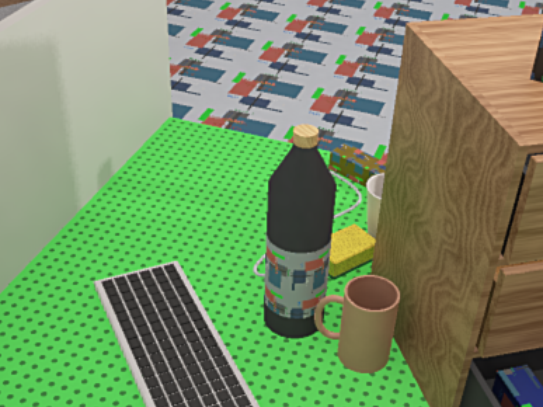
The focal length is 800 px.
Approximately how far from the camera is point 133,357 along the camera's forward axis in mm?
1057

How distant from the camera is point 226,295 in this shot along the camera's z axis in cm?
118.5

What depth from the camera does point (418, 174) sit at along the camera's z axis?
0.97 m

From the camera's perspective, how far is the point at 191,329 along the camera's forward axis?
1101mm

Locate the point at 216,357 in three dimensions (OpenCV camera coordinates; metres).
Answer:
(-0.073, 0.206, 1.058)

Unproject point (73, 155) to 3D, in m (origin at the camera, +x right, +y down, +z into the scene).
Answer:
(-0.316, -0.077, 1.292)

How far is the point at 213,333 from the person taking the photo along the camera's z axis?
43.28 inches

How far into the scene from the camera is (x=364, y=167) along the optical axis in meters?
1.42

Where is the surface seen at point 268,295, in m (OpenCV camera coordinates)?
(-0.004, 0.127, 1.096)

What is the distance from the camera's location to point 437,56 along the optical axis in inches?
35.00

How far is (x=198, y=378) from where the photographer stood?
40.42 inches

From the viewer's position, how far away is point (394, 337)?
1115mm
